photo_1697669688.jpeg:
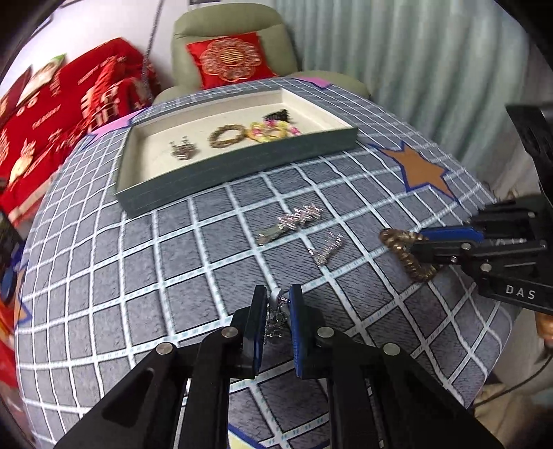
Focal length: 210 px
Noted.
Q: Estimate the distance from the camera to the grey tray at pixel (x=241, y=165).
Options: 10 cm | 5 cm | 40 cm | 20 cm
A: 20 cm
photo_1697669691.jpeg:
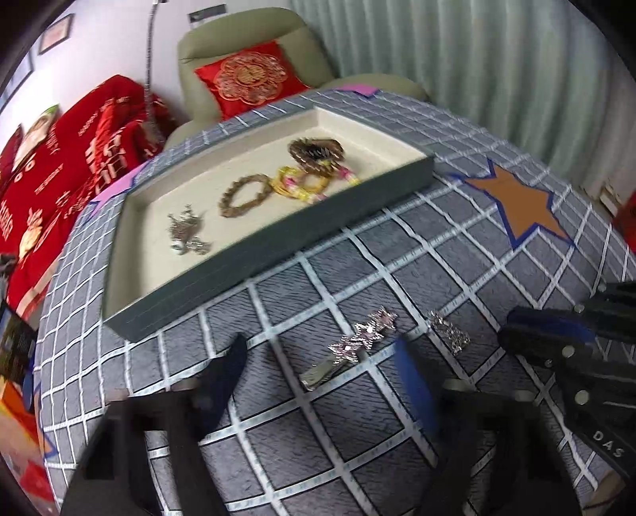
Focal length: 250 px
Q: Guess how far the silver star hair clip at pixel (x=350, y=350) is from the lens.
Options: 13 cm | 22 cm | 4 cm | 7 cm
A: 13 cm
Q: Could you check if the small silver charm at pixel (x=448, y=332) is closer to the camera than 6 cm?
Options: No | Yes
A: No
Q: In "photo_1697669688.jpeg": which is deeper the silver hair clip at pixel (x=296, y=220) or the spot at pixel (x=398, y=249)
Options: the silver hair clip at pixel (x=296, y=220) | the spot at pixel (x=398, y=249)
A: the silver hair clip at pixel (x=296, y=220)
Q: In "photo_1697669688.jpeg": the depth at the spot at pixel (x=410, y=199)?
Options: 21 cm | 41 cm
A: 21 cm
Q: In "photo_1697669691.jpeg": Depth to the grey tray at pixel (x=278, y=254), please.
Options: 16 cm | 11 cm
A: 16 cm
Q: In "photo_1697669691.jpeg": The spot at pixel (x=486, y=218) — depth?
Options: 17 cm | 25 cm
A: 17 cm
